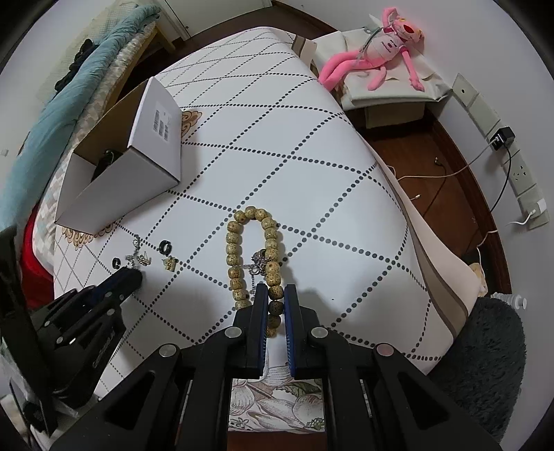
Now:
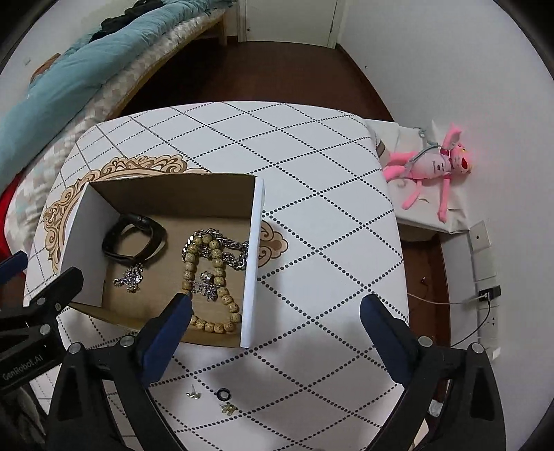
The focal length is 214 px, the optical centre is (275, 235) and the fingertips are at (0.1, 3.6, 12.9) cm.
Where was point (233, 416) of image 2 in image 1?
[175, 272]
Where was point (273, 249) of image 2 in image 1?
[191, 121]
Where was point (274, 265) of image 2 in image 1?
[193, 129]
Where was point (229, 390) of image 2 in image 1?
[168, 241]
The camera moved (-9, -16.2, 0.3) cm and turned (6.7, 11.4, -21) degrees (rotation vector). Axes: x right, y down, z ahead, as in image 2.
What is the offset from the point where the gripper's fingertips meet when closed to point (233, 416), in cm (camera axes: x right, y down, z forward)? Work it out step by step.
Match in image 1: (175, 272)
Lens distortion: too large to triangulate
Estimated depth ≈ 14.8 cm
Right of the camera ≈ -4.0 cm
Down from the camera ≈ 17.3 cm
From the fingertips = (right, down, depth) − fingertips = (-4.0, 17.3, 14.8) − (0.1, 3.6, 12.9) = (-4.1, 13.7, 1.9) cm
Is that point where the fingertips would close? no
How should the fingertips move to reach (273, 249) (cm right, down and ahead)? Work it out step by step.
Match in image 1: (191, 121)
Lens distortion: too large to triangulate
Estimated depth ≈ 21.4 cm
Right of the camera = (x − centre x) × depth ÷ focal length = (273 − 275) × 21.4 ÷ 214 = -0.2 cm
Down from the camera = (y − centre y) × depth ÷ focal length = (249 − 235) × 21.4 ÷ 214 = 1.4 cm
From the fingertips = (right, down, depth) − fingertips = (-0.2, 1.4, 21.4) − (0.1, 3.6, 12.9) = (-0.3, -2.2, 8.5) cm
Is that point where the fingertips would close? no
